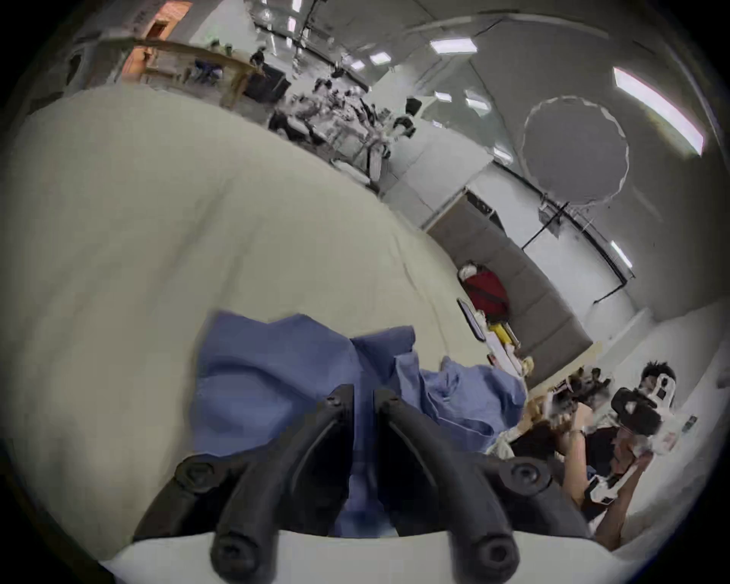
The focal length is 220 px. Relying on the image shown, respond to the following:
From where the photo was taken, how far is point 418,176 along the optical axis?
2902 millimetres

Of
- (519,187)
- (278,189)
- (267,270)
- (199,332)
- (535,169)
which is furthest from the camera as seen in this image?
(519,187)

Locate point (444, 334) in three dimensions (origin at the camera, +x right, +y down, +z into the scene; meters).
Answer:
(0.158, 0.084, 0.410)

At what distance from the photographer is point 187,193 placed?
0.18 meters

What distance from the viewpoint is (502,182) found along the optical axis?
5733mm

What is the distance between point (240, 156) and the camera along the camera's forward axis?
0.34m

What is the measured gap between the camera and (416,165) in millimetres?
2944

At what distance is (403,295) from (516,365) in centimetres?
65.8

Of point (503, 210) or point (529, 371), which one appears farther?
point (503, 210)

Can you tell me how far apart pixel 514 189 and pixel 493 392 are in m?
7.76

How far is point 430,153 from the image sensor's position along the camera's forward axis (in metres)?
2.78

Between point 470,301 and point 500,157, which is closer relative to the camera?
point 470,301

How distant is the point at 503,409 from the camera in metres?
0.25

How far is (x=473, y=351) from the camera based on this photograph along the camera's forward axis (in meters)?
0.48

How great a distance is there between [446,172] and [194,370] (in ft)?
10.79

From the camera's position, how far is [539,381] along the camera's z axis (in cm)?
67.2

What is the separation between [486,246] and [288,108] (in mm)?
3561

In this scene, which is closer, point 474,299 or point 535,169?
point 474,299

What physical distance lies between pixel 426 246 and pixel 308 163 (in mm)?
598

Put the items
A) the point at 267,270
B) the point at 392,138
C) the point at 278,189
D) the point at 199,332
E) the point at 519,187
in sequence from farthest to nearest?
the point at 519,187, the point at 392,138, the point at 278,189, the point at 267,270, the point at 199,332

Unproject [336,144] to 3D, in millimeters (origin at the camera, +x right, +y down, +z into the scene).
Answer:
(-574, -2928, 3605)

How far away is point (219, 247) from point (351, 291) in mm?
165

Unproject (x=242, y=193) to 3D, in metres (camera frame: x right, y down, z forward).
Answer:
(-0.176, -0.142, 0.255)
